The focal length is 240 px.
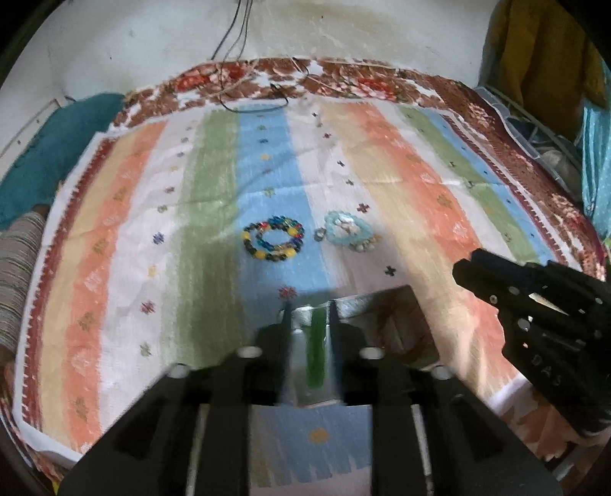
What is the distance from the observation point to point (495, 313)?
0.272 meters

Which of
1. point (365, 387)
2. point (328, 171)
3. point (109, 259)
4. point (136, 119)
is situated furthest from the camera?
point (136, 119)

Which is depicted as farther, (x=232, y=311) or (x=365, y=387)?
(x=232, y=311)

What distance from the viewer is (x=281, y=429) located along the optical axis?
185 mm

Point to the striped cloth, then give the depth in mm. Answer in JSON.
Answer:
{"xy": [401, 171], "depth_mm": 426}

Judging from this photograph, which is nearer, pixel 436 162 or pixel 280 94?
pixel 436 162

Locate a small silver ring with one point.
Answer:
[319, 234]

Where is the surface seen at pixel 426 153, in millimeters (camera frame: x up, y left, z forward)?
(244, -288, 492)

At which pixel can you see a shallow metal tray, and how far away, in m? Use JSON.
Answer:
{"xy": [382, 305], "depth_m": 0.246}

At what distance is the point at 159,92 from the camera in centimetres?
57.2

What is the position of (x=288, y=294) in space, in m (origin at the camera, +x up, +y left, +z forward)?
(-0.051, 0.025, 0.277)

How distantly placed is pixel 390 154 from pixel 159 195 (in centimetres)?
47.1

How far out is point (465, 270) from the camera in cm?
11.9

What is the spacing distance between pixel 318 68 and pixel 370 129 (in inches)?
15.88

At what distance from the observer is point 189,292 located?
0.861 ft

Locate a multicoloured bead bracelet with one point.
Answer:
(273, 240)

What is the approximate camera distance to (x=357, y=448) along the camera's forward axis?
6.75 inches

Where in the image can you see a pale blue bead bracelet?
(348, 228)

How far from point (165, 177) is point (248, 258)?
0.867 ft

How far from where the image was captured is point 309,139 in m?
0.463

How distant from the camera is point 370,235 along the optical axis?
33.1 cm

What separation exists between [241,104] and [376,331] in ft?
2.155
